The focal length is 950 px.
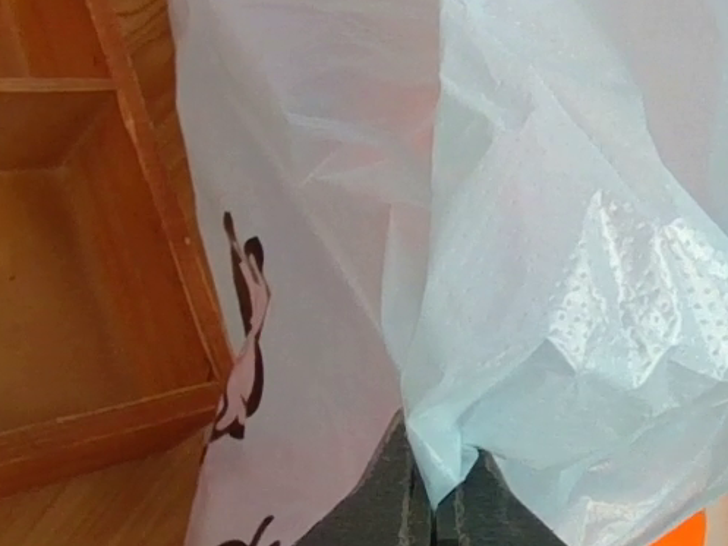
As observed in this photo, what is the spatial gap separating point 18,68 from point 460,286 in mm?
218

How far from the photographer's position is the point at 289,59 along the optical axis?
0.563 feet

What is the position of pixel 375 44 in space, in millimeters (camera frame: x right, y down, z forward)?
(2, -38, 160)

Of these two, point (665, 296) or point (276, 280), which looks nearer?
point (665, 296)

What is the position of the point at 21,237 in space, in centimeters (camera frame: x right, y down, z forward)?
(-9.3, -0.9, 26.9)

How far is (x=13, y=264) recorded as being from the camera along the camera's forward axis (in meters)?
0.265

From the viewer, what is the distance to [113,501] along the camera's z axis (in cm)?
25.7

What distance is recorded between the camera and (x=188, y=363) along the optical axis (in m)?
0.243

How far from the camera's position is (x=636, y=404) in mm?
116

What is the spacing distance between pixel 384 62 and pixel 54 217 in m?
0.150

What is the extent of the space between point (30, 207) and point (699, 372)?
209 mm

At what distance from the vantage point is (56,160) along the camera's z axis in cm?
27.7

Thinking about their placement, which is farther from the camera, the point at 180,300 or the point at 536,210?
the point at 180,300

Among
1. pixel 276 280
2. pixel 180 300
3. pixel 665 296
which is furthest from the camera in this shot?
pixel 180 300

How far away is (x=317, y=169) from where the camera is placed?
0.532 ft

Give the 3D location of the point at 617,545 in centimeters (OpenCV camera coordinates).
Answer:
(4.0, 4.3, 14.5)

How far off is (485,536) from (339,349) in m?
0.064

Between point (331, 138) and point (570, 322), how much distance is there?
0.064m

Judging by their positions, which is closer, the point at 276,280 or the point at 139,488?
the point at 276,280

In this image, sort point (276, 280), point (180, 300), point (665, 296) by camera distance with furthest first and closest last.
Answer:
point (180, 300) > point (276, 280) > point (665, 296)

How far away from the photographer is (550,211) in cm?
11.5

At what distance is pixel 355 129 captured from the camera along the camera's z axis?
0.157 meters
